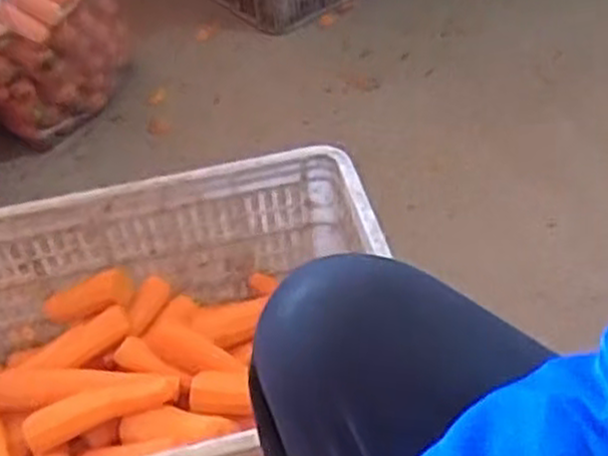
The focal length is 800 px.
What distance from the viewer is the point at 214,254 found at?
102.6 cm

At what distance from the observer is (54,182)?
1.51m

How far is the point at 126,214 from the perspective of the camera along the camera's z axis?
3.105 ft

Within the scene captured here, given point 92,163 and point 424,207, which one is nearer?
point 424,207

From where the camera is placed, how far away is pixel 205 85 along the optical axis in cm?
149.1

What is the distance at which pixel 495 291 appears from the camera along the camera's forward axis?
1.30 m

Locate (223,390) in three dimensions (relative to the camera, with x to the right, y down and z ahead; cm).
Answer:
(-8.9, 17.9, 89.1)

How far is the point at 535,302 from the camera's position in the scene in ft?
4.24

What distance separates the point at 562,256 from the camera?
4.045ft

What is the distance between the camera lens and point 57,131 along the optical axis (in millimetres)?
1460

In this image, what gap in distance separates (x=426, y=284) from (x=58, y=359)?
62.1 cm

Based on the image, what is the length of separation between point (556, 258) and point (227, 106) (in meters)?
0.62

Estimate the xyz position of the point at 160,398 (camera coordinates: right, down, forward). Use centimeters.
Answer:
(-16.0, 18.9, 89.8)

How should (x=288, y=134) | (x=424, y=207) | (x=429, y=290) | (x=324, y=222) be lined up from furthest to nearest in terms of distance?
(x=288, y=134)
(x=424, y=207)
(x=324, y=222)
(x=429, y=290)

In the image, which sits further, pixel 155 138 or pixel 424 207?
pixel 155 138

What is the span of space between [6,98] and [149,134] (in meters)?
0.25

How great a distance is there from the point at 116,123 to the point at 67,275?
529 mm

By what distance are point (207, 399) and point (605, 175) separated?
70.3 centimetres

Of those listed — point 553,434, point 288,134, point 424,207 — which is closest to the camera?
point 553,434

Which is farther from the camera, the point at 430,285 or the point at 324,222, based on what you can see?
the point at 324,222

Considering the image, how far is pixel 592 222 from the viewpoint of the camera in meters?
1.20

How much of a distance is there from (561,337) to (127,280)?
741mm

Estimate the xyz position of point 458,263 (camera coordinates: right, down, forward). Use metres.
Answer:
(0.250, 0.058, 1.289)
